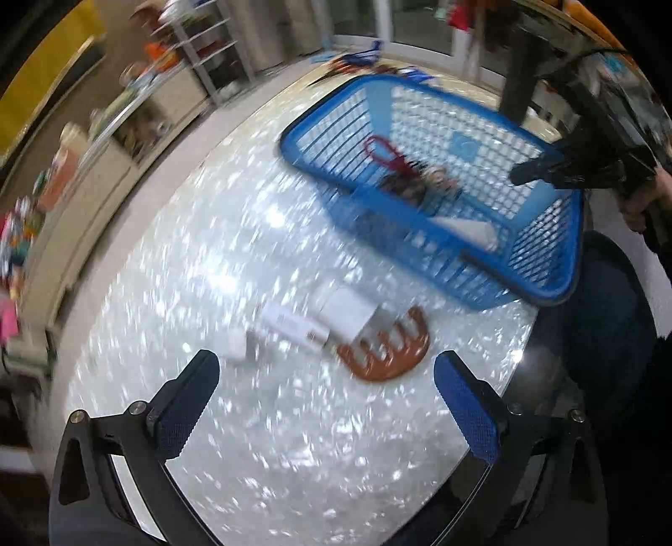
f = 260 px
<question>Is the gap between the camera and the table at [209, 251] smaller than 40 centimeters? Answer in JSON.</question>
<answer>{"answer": true}</answer>
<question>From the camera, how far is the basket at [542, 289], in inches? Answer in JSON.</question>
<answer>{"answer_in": 4.6}</answer>
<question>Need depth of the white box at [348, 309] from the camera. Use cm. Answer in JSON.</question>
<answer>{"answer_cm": 24.7}</answer>
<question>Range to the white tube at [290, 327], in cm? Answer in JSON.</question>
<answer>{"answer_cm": 26.6}</answer>
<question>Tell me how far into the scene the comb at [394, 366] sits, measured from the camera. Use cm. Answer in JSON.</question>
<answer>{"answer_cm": 23.6}</answer>
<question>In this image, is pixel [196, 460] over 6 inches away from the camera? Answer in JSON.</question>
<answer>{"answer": true}</answer>
